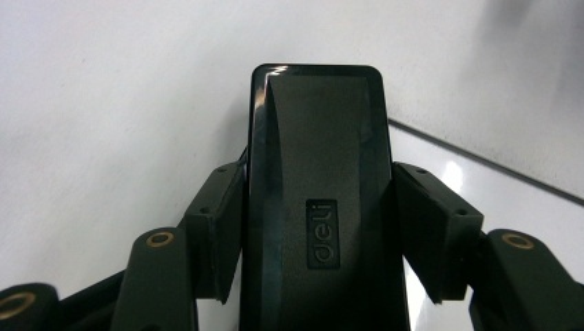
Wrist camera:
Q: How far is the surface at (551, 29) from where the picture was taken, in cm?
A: About 16.3cm from the camera.
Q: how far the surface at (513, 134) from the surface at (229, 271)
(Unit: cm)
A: It comes to 14.8cm.
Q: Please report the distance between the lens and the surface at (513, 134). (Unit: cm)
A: Around 14.4cm.
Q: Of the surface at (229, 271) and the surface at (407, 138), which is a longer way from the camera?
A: The surface at (407, 138) is the farther one.
